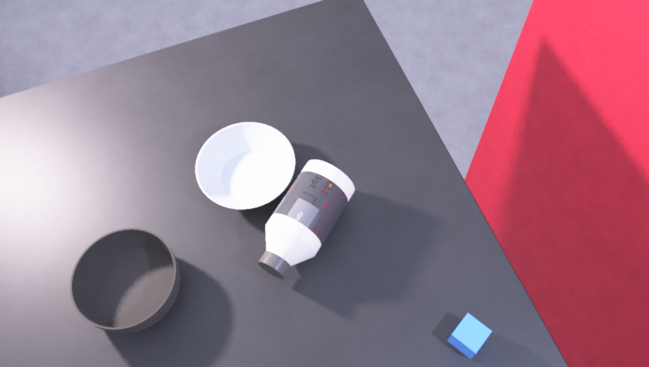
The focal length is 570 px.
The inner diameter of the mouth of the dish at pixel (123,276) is 3.9 inches.
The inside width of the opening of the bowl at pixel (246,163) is 4.1 inches.
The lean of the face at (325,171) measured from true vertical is 89 deg.
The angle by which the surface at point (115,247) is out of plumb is 15 deg.
